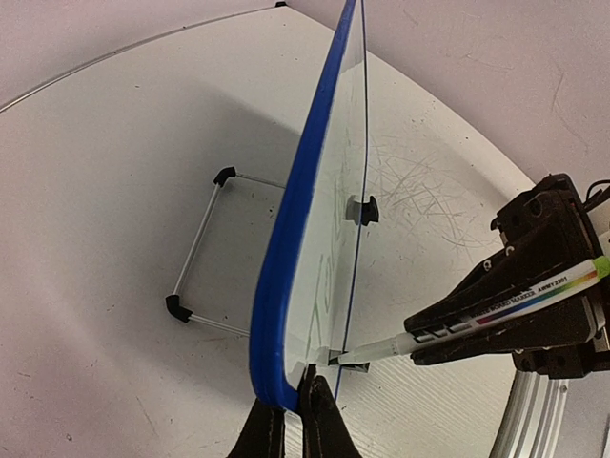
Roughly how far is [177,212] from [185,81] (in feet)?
0.717

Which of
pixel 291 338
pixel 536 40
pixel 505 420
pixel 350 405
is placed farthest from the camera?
pixel 536 40

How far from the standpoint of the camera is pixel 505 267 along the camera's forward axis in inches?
4.57

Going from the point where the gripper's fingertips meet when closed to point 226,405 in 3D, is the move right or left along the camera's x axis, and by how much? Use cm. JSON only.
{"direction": "left", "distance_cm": 5.4}

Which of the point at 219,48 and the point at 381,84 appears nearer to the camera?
the point at 219,48

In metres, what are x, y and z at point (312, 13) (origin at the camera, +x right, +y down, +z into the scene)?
(0.037, -0.512, 0.683)

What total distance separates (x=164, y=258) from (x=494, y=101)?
67.1 centimetres

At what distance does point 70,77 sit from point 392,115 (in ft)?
1.649

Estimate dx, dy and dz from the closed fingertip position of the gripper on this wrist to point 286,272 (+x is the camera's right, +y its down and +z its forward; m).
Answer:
(-0.002, -0.042, -0.032)

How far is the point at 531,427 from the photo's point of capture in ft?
0.843

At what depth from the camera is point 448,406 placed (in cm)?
26.5

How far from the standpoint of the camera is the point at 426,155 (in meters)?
0.473

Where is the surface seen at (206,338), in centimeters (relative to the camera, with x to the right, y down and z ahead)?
(-7.2, 9.2, 24.2)

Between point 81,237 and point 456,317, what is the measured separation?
0.293 m

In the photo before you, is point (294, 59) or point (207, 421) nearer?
point (207, 421)

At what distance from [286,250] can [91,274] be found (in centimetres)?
24.7

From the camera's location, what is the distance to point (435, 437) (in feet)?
0.799

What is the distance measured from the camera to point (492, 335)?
10.9 cm

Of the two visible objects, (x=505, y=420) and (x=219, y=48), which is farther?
(x=219, y=48)

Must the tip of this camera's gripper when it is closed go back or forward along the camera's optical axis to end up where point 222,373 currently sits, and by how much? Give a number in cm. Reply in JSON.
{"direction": "forward", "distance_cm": 13.7}

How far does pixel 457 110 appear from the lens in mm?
619

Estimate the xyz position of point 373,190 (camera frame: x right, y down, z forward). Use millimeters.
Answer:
(94, -40, 392)

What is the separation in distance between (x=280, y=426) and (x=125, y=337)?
20.9 cm

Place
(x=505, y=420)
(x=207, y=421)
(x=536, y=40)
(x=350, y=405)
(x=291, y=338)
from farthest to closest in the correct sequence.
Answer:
1. (x=536, y=40)
2. (x=505, y=420)
3. (x=350, y=405)
4. (x=207, y=421)
5. (x=291, y=338)

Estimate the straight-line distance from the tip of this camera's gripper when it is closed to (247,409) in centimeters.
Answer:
16.1

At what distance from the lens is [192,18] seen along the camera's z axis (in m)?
0.518

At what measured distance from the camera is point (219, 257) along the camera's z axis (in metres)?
0.284
